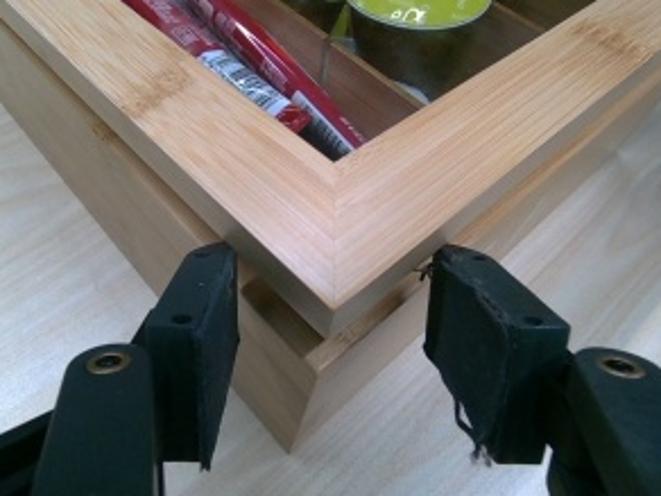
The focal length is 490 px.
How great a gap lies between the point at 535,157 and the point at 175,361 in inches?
3.27

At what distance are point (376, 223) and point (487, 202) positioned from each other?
0.093 feet

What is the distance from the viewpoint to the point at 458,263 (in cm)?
8.9

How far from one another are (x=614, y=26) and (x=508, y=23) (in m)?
0.050

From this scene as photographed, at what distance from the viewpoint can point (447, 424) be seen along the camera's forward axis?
0.172 metres

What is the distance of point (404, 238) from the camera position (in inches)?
3.46

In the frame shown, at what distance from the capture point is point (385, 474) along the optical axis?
0.160 m

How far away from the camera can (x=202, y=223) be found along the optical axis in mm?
103

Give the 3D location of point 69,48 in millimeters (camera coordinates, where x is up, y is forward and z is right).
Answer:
(46, 110, -61)

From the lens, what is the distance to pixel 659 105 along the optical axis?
295 millimetres

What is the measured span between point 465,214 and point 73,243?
0.159 meters

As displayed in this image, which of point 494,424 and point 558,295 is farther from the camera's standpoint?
point 558,295

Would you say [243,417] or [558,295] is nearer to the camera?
[243,417]

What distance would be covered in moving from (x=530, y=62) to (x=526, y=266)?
0.367 ft

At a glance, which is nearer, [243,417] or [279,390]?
[279,390]

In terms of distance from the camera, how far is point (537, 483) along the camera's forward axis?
0.542 feet

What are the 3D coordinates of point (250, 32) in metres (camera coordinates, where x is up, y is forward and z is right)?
(0.073, 0.166, -0.027)

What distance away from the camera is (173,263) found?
137 millimetres

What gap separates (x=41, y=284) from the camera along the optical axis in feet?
0.585

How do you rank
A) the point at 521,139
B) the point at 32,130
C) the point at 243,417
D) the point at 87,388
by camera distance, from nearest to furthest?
the point at 87,388
the point at 521,139
the point at 243,417
the point at 32,130

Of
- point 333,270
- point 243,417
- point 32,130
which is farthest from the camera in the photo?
point 32,130

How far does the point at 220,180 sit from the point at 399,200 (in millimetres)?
33

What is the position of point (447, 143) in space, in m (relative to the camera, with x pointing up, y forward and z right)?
(0.021, 0.101, 0.023)
